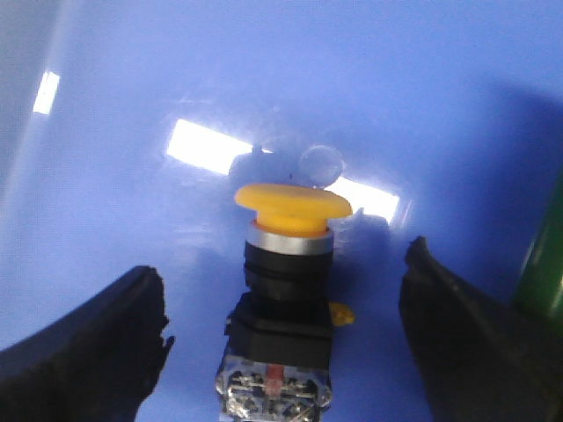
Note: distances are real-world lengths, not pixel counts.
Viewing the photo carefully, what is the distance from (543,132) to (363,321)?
9.3 cm

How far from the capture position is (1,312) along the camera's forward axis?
162 millimetres

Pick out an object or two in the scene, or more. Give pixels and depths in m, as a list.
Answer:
- small yellow scrap (342, 314): 0.150 m

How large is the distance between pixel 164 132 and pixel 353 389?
11.8 centimetres

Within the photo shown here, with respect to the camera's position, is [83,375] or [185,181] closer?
[83,375]

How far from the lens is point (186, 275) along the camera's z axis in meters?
0.161

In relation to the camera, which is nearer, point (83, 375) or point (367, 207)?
point (83, 375)

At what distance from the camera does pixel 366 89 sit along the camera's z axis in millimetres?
157

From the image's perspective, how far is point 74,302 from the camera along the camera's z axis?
16.2 cm

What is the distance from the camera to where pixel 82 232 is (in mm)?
161

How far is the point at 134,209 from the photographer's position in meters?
0.161

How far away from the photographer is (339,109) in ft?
0.517

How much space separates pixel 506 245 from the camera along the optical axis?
0.513 ft

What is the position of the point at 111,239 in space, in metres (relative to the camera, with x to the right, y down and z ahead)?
(-0.064, 0.018, 0.161)

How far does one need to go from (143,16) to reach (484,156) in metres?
0.133

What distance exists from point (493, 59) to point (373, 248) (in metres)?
0.080

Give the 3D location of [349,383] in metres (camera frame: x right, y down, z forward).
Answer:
(0.025, 0.071, 0.161)
